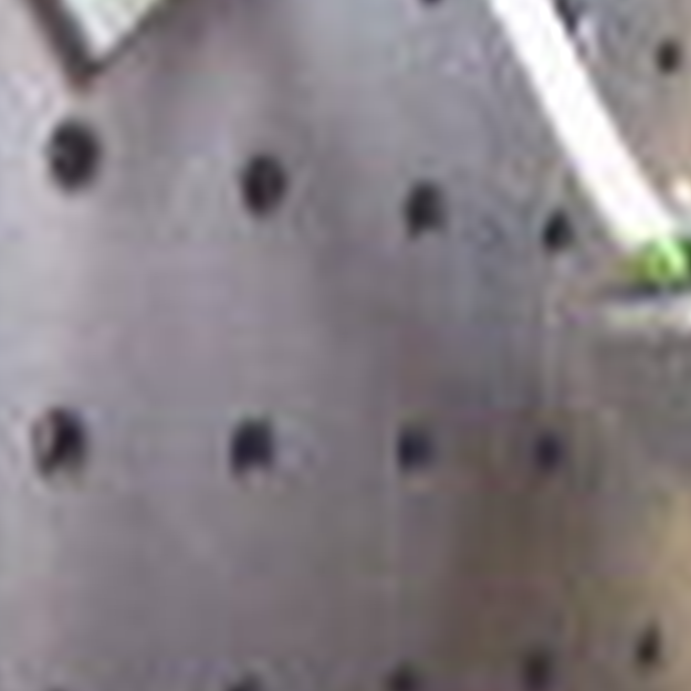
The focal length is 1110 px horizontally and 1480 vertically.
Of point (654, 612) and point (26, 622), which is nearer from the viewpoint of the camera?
point (26, 622)

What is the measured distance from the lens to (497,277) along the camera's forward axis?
155mm

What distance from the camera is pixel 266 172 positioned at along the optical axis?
142 mm

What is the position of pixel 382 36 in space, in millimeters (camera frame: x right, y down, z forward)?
(5, -31, 144)

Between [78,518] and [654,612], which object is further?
[654,612]

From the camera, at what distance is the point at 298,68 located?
13.7cm

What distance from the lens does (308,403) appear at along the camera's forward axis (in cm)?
13.9

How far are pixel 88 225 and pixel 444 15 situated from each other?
56 mm

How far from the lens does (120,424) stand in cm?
12.5

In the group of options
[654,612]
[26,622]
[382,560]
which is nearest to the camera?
[26,622]

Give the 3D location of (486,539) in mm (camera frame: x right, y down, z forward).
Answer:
(20, 21, 155)

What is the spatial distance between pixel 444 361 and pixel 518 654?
36 mm

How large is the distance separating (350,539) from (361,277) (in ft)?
0.084

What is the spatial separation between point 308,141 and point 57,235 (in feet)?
0.112

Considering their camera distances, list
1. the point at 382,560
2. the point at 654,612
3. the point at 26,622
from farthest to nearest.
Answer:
1. the point at 654,612
2. the point at 382,560
3. the point at 26,622

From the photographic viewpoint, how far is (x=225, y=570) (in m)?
0.133

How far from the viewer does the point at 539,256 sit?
15.9 centimetres

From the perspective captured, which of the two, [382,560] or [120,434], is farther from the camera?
[382,560]

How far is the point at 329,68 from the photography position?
13.9 cm

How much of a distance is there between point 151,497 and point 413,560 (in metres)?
0.039

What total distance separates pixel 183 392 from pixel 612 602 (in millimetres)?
78

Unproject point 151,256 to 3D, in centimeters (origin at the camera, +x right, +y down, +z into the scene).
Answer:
(-2.3, -0.8, 12.7)

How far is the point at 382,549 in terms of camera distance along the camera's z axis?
14.5cm
